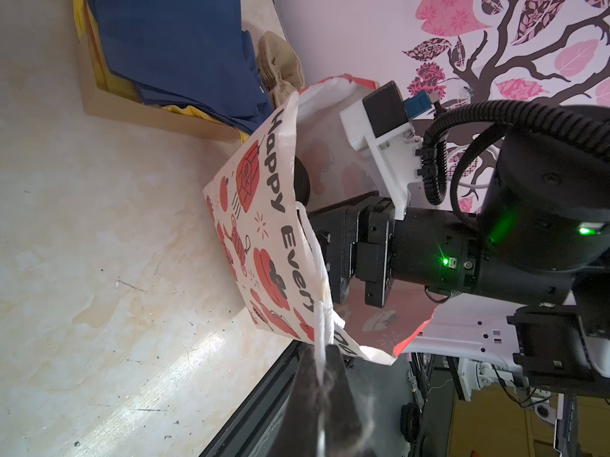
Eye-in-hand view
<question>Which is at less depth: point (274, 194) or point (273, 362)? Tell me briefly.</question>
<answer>point (274, 194)</answer>
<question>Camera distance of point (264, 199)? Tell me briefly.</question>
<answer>Close to 17 cm.</answer>
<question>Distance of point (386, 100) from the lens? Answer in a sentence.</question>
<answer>I'd say 17 cm.</answer>
